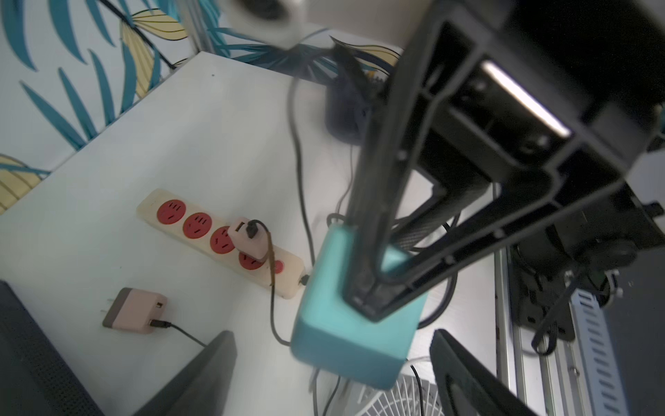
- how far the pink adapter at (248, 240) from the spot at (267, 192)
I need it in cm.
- 13.9 centimetres
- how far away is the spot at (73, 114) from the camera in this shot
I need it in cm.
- 41.2 centimetres
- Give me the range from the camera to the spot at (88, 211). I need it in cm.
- 35.0 centimetres
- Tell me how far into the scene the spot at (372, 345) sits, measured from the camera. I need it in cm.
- 7.8 centimetres
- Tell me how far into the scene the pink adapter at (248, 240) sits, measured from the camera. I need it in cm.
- 25.8 centimetres
